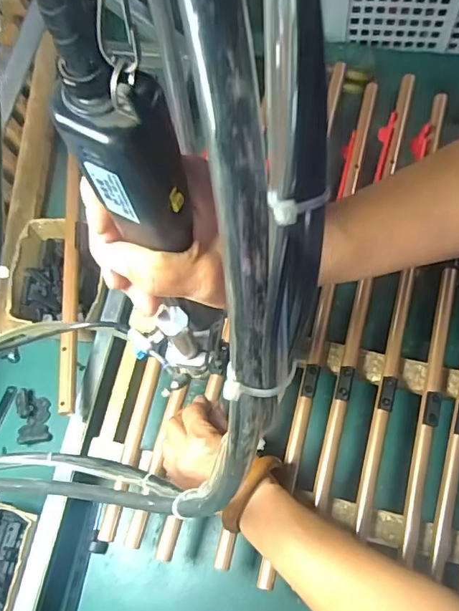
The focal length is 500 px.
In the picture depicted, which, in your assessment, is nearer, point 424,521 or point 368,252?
point 368,252

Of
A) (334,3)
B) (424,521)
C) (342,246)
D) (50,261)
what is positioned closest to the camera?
(342,246)

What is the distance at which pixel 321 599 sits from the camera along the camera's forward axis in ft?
1.07

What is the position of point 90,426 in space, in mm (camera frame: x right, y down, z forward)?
(-148, 134, 533)

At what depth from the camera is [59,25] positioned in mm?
180

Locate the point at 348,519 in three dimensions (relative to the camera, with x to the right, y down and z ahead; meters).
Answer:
(0.118, 0.213, 0.454)

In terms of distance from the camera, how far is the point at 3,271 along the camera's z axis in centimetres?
23.0

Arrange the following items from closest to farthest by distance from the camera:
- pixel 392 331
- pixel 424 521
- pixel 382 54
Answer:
pixel 424 521, pixel 392 331, pixel 382 54

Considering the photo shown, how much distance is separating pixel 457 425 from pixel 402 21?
654 millimetres

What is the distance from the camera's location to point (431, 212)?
1.037ft

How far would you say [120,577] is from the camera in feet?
1.63

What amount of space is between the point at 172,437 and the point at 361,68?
0.58 metres

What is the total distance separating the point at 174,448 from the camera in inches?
18.14

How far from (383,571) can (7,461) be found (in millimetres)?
329

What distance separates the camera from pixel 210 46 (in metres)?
0.10

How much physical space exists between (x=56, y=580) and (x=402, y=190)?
47.5 centimetres

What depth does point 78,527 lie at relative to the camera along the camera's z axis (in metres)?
0.50

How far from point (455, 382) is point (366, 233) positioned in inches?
10.65

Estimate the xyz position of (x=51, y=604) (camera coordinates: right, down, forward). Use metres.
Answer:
(-0.181, 0.302, 0.464)

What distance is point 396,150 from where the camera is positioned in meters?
0.61

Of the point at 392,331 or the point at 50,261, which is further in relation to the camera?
the point at 50,261

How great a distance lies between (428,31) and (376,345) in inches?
21.20

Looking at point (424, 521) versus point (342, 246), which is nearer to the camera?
point (342, 246)
